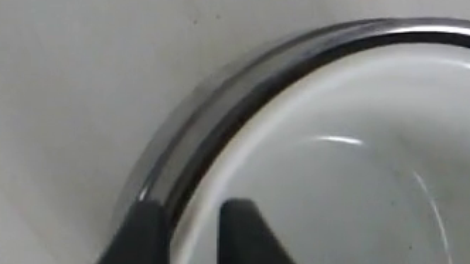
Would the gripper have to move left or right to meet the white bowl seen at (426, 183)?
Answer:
right
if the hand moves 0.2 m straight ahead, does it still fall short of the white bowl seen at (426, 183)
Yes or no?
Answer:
no
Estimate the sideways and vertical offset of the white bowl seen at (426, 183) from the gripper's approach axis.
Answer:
right by 0.068 m, down by 0.035 m
